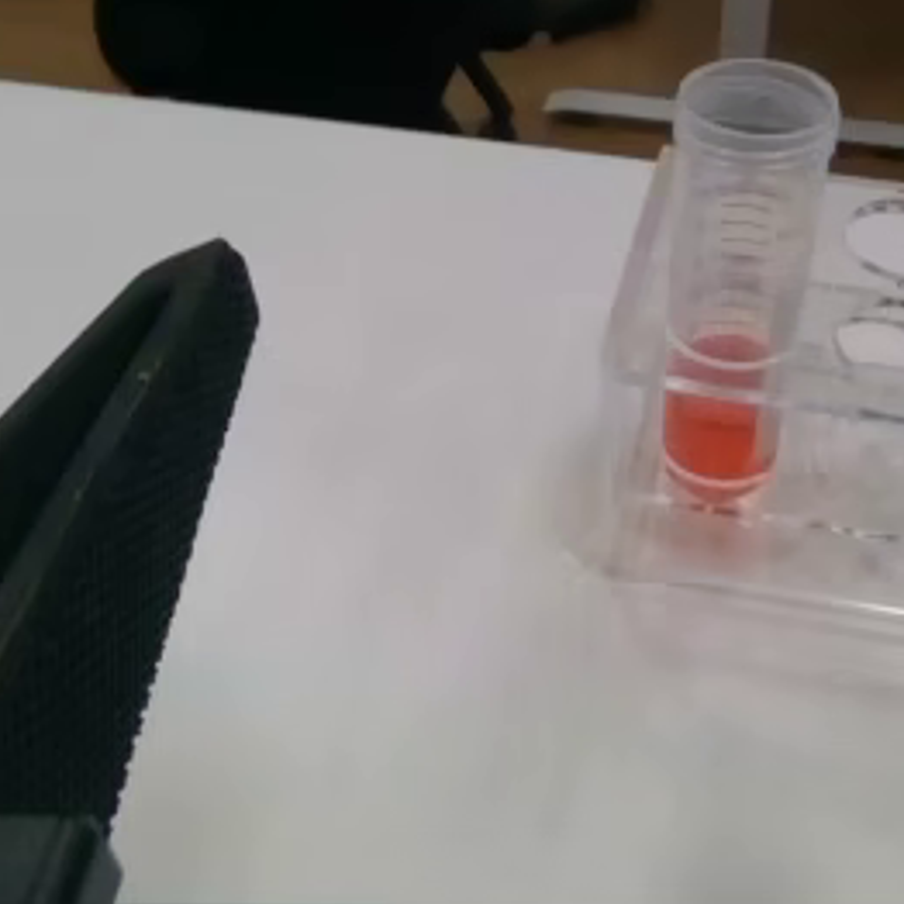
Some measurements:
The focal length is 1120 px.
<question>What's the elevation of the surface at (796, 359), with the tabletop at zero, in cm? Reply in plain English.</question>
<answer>Measured up from the tabletop, the surface at (796, 359) is at 6.7 centimetres.</answer>
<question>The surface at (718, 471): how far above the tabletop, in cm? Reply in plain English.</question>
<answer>Measured up from the tabletop, the surface at (718, 471) is at 3.3 centimetres.</answer>
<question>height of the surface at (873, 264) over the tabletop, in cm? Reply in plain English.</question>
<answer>The surface at (873, 264) is 6.7 centimetres above the tabletop.</answer>
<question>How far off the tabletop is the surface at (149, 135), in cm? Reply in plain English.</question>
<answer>Measured up from the tabletop, the surface at (149, 135) is at 0.0 centimetres.</answer>
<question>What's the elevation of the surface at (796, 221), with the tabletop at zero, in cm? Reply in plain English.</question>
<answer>Measured up from the tabletop, the surface at (796, 221) is at 10.1 centimetres.</answer>
